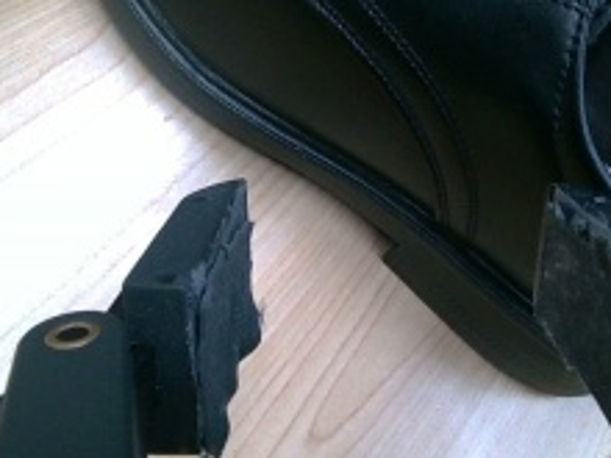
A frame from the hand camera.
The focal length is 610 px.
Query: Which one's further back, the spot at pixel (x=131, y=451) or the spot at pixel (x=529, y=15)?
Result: the spot at pixel (x=529, y=15)
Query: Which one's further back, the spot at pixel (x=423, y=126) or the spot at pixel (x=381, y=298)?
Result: the spot at pixel (x=381, y=298)
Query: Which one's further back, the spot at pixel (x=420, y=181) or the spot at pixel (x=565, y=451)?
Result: the spot at pixel (x=565, y=451)
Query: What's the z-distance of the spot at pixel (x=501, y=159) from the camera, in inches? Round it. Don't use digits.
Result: five inches
